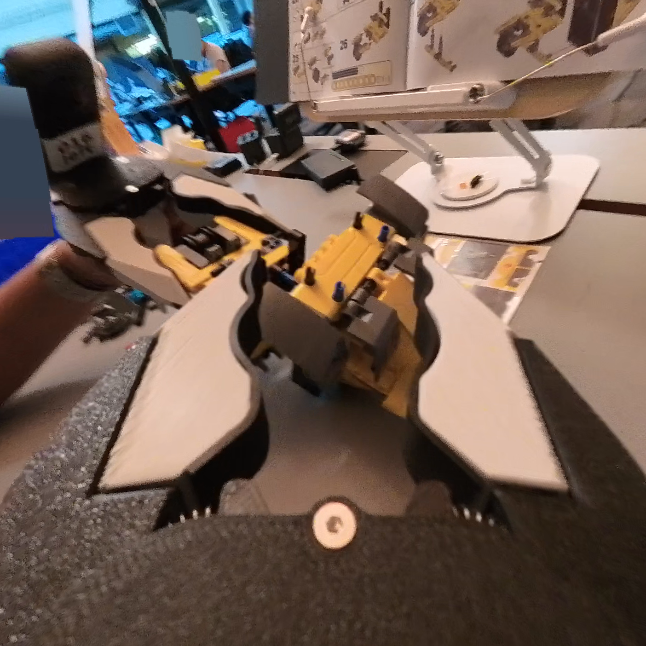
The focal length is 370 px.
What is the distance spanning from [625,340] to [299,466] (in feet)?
0.72

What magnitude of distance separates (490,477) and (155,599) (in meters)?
0.05

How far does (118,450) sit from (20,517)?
0.01 m

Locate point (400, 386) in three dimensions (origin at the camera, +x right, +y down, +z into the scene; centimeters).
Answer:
(4.4, 3.3, 20.6)

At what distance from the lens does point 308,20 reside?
1.155 feet

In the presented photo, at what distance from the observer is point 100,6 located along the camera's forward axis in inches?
180.56

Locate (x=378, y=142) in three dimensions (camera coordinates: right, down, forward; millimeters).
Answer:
(103, -329, 634)

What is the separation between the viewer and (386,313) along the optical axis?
17.2 cm

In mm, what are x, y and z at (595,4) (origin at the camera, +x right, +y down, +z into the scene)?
(142, -165, 169)

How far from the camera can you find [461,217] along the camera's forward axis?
0.37m

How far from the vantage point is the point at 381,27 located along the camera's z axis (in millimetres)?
274

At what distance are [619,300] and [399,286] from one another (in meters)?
0.17

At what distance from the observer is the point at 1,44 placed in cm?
397.2

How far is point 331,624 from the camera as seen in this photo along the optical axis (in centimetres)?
4.7

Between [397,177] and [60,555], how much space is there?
52.9 centimetres

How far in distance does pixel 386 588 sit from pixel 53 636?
0.04 m

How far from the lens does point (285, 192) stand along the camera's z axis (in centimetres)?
61.1

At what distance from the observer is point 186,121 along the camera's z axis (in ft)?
13.55
